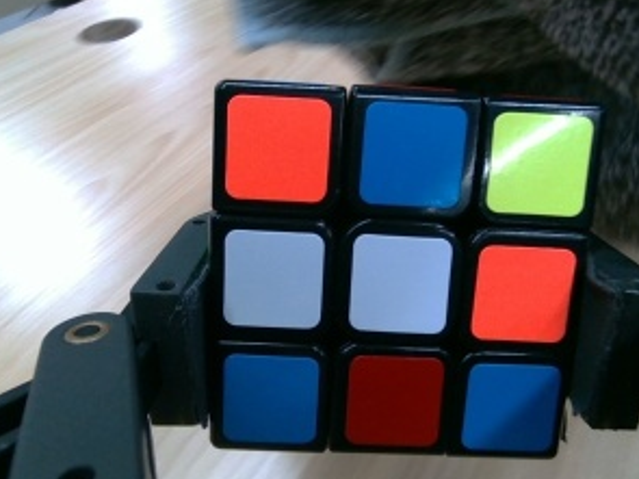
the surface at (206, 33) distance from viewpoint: 36.3 cm
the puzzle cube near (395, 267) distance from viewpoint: 7.9 cm
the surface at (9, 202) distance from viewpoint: 23.5 cm
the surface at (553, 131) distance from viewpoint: 7.5 cm
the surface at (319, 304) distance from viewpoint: 8.0 cm
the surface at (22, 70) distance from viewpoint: 34.1 cm
